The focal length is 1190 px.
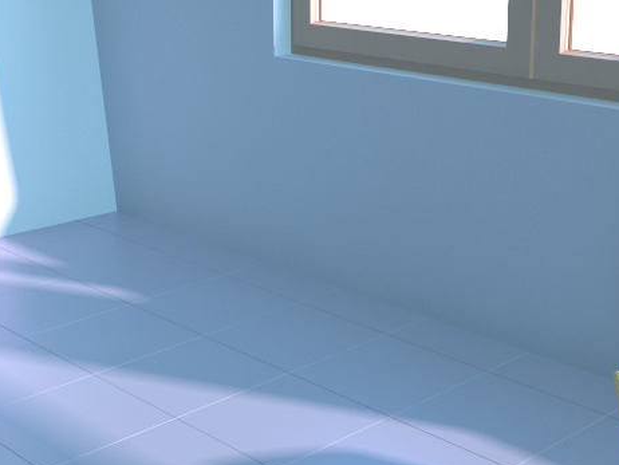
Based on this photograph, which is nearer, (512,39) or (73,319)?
(512,39)

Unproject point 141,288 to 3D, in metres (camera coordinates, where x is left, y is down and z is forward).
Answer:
(0.54, 0.18, 3.81)

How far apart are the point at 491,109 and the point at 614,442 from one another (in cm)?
94

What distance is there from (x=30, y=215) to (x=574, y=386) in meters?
2.16

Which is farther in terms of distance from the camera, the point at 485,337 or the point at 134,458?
the point at 485,337

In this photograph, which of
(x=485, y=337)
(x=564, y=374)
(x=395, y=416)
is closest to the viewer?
(x=395, y=416)

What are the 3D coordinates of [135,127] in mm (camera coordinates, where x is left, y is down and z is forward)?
(655, -394, 4443)

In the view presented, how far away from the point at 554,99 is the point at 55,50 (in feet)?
6.74

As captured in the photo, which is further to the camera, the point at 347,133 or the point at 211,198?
the point at 211,198

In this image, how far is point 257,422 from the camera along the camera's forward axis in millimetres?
2932

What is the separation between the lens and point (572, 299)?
3.22m

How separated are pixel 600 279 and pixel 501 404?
0.42 meters

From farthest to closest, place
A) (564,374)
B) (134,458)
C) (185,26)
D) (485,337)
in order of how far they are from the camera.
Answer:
(185,26) → (485,337) → (564,374) → (134,458)

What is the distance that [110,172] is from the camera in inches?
182

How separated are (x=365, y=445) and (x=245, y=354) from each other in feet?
1.98

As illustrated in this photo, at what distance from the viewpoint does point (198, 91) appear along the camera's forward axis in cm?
413

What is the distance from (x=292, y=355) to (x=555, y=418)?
732 millimetres

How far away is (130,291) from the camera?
3.79 metres

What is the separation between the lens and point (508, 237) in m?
3.33

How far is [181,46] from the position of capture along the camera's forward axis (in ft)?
13.6

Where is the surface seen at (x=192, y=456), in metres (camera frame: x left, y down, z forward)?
(0.27, 0.51, 2.77)

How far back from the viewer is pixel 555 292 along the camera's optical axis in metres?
3.26

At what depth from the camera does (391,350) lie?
336 centimetres
